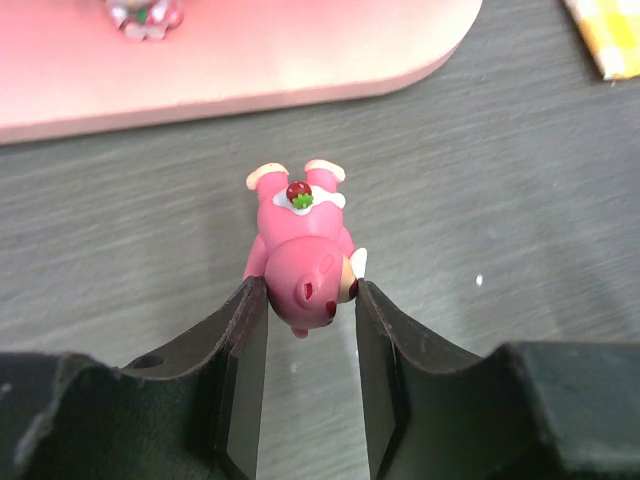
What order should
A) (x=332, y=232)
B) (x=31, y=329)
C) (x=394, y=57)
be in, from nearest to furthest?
(x=332, y=232)
(x=31, y=329)
(x=394, y=57)

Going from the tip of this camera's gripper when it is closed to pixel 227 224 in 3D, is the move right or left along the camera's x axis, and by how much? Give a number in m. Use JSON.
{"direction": "left", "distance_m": 0.047}

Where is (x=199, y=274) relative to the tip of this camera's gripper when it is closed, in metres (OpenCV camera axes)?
(-0.060, -0.001, 0.056)

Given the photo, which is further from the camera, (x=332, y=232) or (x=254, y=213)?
(x=254, y=213)

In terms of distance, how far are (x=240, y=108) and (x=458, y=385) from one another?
0.197 meters

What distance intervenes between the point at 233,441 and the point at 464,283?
169 mm

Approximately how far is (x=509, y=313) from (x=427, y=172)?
93mm

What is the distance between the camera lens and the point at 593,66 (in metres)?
0.265

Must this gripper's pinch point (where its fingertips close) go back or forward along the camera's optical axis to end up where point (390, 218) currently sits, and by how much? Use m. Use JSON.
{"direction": "forward", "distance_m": 0.074}

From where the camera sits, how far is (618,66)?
25.4cm

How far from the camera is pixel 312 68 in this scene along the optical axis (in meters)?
0.208

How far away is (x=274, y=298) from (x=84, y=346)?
0.384 ft

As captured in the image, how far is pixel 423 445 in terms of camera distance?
61mm

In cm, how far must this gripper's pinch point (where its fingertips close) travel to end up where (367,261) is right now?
7.4

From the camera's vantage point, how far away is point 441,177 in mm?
233

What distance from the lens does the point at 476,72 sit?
0.253 meters

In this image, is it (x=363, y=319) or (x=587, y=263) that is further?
(x=587, y=263)

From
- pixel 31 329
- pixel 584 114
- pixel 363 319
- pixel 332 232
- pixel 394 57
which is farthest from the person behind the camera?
pixel 584 114

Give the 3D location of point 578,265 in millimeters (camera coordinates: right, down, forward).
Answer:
(152, 14, 230)

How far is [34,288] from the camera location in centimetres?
19.5

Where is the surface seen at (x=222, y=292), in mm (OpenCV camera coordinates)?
(-51, 26, 204)

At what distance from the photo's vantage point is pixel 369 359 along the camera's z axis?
0.359 ft

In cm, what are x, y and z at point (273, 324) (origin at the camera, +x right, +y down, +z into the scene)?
(-2.5, 4.3, 20.4)

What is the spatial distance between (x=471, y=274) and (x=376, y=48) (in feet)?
0.449

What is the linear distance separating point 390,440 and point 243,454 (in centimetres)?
3.8

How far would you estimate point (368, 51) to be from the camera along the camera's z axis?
21.4 centimetres

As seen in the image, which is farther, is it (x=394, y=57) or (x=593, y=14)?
(x=593, y=14)
